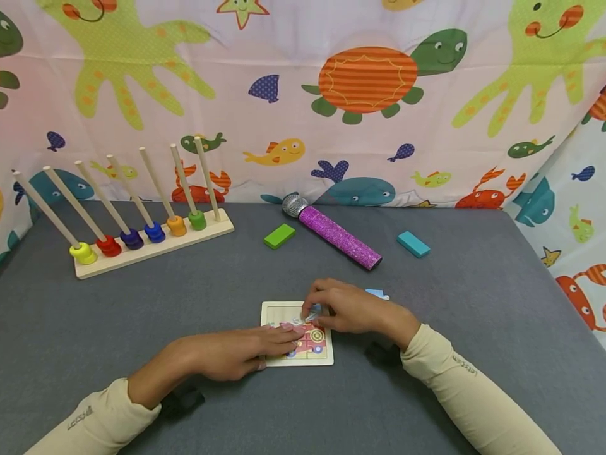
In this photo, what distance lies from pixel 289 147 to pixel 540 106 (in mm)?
438

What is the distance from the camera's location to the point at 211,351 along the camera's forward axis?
0.36m

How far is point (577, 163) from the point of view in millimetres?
600

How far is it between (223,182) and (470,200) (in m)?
0.55

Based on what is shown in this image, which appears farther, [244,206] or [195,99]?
[244,206]

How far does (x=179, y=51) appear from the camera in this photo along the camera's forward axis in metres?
0.45

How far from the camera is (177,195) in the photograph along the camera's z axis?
0.67 metres

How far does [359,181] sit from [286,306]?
1.038 ft

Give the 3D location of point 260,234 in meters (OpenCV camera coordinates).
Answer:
(-0.084, 0.016, 0.608)

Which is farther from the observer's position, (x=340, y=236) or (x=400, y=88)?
(x=340, y=236)

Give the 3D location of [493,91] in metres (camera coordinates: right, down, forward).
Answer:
(0.304, -0.241, 0.487)

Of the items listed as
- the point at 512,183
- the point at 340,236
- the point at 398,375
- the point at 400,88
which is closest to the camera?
the point at 398,375

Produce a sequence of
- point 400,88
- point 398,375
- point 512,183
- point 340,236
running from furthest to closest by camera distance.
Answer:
1. point 512,183
2. point 340,236
3. point 400,88
4. point 398,375

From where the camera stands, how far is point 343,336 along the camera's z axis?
18.63 inches

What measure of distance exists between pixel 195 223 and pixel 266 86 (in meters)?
0.30

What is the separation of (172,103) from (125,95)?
68mm

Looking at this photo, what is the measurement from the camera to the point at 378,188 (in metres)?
0.64

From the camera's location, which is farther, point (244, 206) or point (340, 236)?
point (244, 206)

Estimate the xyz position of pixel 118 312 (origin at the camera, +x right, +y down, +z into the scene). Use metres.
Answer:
(-0.296, 0.151, 0.493)

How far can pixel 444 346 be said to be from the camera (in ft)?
1.23

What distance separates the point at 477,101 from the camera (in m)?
0.50

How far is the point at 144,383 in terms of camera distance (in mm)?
335

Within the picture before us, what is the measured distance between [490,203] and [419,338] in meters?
0.49
